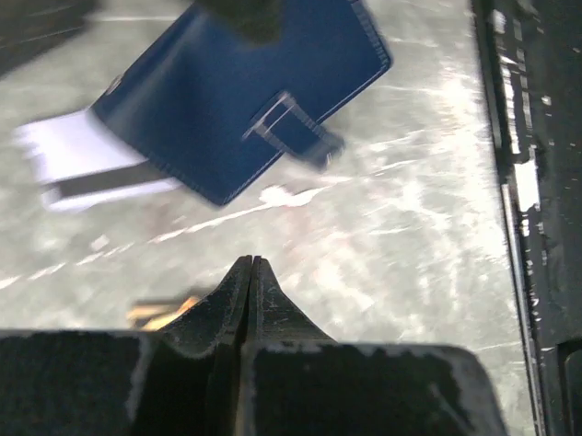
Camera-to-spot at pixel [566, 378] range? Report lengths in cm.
Roughly 27.3 cm from the viewpoint.

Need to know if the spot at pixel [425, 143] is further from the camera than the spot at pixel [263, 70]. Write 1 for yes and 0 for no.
1

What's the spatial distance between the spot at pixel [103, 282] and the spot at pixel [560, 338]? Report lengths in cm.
About 31.6 cm, straight-line.

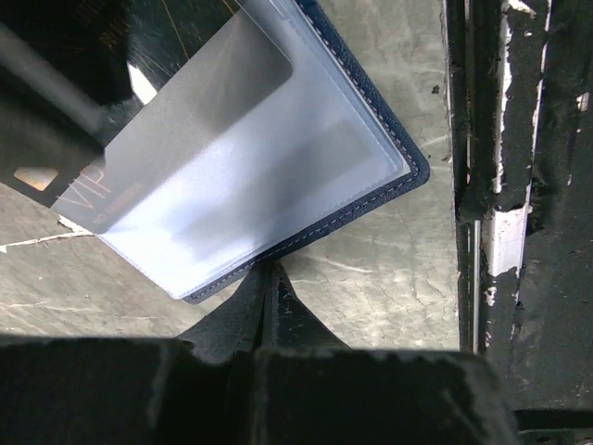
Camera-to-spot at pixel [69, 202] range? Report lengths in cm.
Roughly 13.3 cm from the viewpoint.

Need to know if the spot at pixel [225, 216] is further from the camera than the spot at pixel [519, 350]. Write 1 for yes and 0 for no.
0

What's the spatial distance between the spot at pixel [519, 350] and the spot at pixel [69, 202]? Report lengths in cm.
About 18.4 cm, straight-line.

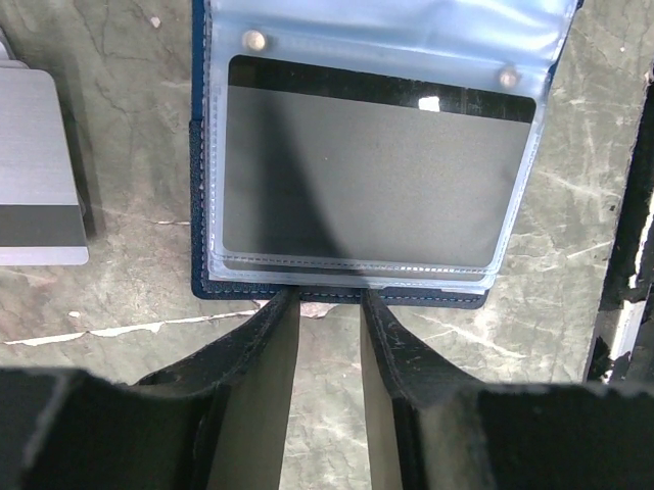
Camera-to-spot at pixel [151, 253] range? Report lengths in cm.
Roughly 14.3 cm from the viewpoint.

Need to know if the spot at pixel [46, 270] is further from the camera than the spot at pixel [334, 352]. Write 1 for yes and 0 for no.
0

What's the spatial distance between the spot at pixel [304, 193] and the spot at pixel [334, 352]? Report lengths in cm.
About 7.1 cm, straight-line.

